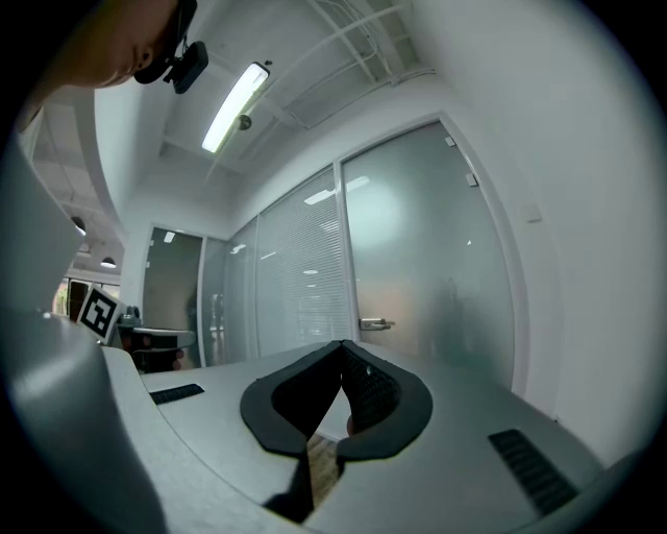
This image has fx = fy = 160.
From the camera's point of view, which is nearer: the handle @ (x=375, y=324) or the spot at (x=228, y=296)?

Looks like the handle @ (x=375, y=324).

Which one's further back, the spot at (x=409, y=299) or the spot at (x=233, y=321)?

The spot at (x=233, y=321) sits farther back.

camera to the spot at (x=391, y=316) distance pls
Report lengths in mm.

Close to 832 mm.

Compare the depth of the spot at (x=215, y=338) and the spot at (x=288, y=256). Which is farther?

That would be the spot at (x=215, y=338).

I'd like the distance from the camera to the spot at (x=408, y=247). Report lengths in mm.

Maybe 826 mm.

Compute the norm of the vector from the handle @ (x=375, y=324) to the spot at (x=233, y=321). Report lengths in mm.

I get 2067 mm.

